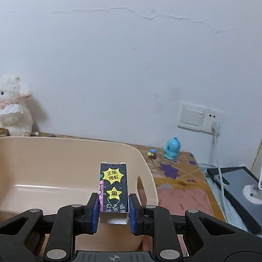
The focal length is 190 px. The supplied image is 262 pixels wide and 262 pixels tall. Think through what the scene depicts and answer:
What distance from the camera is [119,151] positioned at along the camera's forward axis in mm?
369

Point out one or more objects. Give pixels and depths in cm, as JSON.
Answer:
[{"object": "blue figurine", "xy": [172, 148], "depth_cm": 58.3}, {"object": "dark tablet", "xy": [252, 214], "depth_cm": 43.6}, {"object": "pink cushion", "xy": [185, 202], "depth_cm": 29.6}]

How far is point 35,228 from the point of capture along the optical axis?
6.8 centimetres

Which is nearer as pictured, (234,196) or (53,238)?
(53,238)

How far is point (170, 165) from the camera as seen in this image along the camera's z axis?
562 mm

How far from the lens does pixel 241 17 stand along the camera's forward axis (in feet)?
1.655

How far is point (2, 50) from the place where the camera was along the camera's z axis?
54.0 cm

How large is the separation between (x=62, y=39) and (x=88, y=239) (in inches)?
22.83

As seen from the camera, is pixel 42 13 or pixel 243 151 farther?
pixel 243 151

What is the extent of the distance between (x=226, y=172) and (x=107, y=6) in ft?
2.275

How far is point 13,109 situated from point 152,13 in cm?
51.9

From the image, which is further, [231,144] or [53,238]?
[231,144]

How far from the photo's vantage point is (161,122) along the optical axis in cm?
64.6

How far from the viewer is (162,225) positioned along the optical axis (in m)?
0.075

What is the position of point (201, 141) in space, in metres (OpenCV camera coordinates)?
(0.261, 0.035, 0.671)

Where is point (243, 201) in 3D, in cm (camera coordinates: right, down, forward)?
(35.3, 20.3, 48.6)

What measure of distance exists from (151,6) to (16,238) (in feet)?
2.099

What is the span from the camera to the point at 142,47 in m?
0.560
